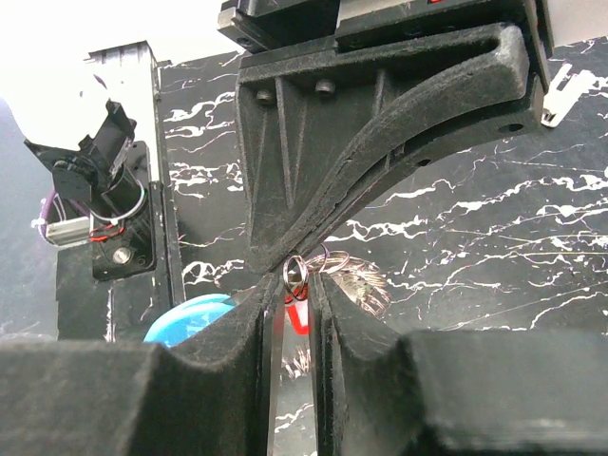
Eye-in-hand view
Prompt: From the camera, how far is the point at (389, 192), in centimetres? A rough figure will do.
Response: It's about 46 cm away.

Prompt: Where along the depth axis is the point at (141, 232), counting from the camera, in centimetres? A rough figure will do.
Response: About 44 cm from the camera.

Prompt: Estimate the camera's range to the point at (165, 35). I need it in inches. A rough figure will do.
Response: Depth: 24 in.

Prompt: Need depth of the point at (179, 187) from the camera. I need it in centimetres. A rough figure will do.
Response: It's about 47 cm away.

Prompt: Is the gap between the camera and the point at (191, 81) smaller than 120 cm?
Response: Yes.

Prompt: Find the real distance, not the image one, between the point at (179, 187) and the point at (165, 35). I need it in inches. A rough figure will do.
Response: Roughly 12 in.

